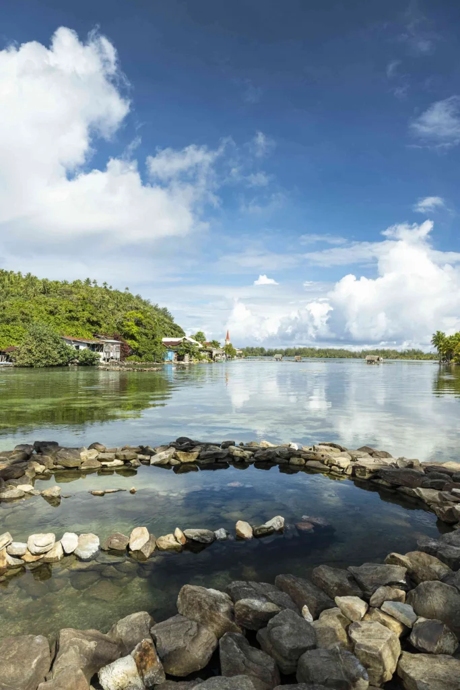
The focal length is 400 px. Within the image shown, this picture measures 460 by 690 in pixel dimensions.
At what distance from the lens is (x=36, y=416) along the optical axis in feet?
53.7

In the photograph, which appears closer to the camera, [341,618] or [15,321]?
[341,618]

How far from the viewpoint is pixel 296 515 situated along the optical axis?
6.96 meters

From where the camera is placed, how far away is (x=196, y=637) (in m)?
3.63

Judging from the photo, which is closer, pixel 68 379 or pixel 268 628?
pixel 268 628

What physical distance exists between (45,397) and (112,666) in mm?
21666

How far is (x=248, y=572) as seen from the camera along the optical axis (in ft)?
16.7

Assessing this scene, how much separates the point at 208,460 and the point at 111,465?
237 cm

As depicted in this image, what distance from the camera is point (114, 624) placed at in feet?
13.0

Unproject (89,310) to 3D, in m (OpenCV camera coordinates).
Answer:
(-25.63, -6.35, 72.81)

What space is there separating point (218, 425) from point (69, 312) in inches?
2420

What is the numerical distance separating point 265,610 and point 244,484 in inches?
189

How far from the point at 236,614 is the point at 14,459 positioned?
729 centimetres

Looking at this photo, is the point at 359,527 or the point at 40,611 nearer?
the point at 40,611

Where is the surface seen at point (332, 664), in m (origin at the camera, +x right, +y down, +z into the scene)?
(0.82, 2.57, 3.21)

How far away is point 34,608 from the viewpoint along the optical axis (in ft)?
14.2

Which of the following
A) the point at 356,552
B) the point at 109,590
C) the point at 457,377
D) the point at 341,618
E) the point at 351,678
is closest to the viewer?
the point at 351,678

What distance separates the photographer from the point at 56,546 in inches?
210

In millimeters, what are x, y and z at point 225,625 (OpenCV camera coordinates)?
(-46, 2716, 3854)

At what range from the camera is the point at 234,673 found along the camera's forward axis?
3.27 metres

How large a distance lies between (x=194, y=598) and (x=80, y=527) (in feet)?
9.82

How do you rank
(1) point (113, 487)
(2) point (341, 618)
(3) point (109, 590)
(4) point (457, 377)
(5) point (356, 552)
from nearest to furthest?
1. (2) point (341, 618)
2. (3) point (109, 590)
3. (5) point (356, 552)
4. (1) point (113, 487)
5. (4) point (457, 377)

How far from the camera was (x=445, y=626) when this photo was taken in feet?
11.8
